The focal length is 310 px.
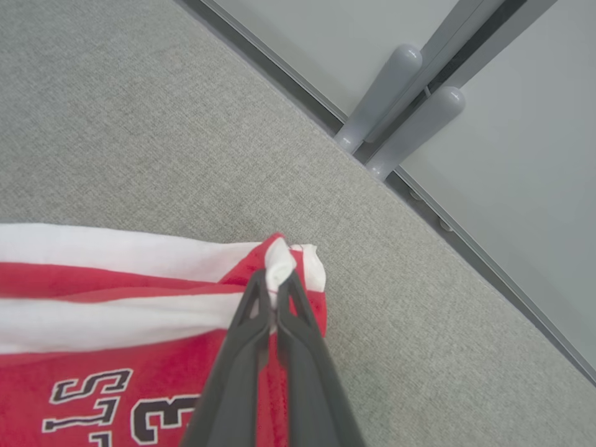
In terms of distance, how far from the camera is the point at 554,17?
0.308 meters

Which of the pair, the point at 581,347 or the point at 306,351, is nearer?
the point at 306,351

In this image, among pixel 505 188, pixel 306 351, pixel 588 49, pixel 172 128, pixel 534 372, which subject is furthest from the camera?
pixel 505 188

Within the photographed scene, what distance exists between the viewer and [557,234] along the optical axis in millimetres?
453

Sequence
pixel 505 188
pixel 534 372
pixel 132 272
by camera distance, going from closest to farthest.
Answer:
1. pixel 132 272
2. pixel 534 372
3. pixel 505 188

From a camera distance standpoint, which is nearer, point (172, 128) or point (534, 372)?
point (172, 128)

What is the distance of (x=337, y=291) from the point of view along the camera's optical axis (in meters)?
0.163

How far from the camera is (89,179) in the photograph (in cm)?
14.0

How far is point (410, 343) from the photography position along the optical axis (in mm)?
168

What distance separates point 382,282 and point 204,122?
135mm

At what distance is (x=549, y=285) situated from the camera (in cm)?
52.2

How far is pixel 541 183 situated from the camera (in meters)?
0.423

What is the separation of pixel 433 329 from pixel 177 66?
21.3 centimetres

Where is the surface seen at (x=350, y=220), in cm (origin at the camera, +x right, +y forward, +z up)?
(3.0, 18.4, 0.1)

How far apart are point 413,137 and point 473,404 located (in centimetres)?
39.2

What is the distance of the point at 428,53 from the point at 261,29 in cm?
28.4

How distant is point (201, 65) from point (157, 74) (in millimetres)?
28

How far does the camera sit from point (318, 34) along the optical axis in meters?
0.480

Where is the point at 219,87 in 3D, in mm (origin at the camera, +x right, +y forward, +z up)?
(-48, 187, 82)

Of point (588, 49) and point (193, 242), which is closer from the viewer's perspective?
point (193, 242)

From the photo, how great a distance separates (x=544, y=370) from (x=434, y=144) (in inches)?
13.92

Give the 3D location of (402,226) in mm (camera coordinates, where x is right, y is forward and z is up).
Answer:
(63, 196, -2)

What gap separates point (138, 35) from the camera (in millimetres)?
182
